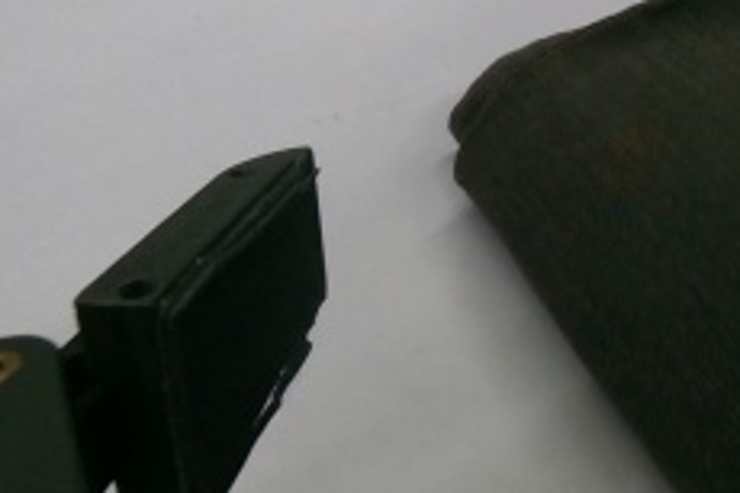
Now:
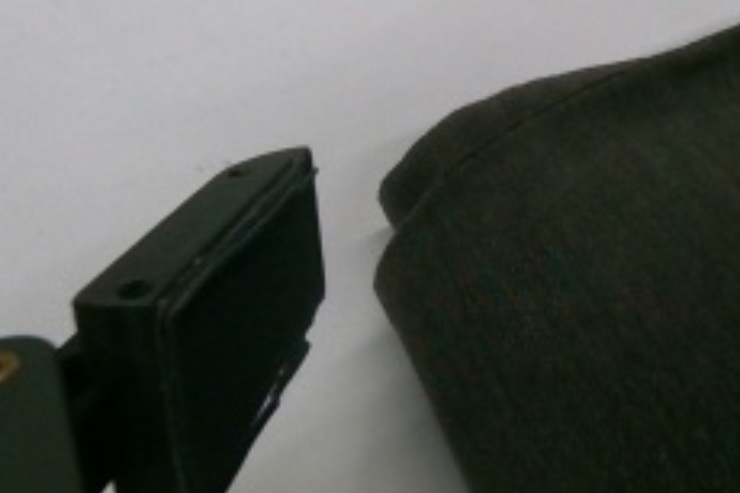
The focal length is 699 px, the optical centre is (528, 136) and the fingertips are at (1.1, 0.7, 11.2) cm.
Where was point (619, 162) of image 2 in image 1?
[613, 70]
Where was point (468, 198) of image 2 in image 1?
[515, 101]
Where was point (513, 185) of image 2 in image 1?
[544, 89]
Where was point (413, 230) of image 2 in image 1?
[481, 127]
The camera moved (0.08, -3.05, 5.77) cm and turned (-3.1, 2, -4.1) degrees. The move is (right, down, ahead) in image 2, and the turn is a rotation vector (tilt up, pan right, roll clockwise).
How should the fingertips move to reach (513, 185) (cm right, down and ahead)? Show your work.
Same point in image 1: (544, 89)
Lens distortion: small
With the camera's turn undone = (544, 89) rotated by (3.1, -2, 4.1) degrees = (524, 51)
Disparity in y = 51 - 185 = -134 px
Pixels from centre = 51 - 136 = -85 px
Depth = (focal length × move down - pixels from centre × move ahead) / disparity = (699 × (-3.05) - (-85) × 5.77) / (-134) = (-2131.95 - (-490.45)) / (-134) = -1641.5 / (-134) = 12.2 cm
Right of the camera = (x - centre x) × depth / focal length = (513 - 528) × 12.2 / 699 = -0.3 cm
Down from the camera = (y - centre y) × depth / focal length = (185 - 136) × 12.2 / 699 = 0.9 cm
From the fingertips = (right, down, depth) - fingertips = (-0.3, 0.9, 12.2) - (1.1, 0.7, 11.2) = (-1.4, 0.2, 1.0) cm
Between the fingers? maybe
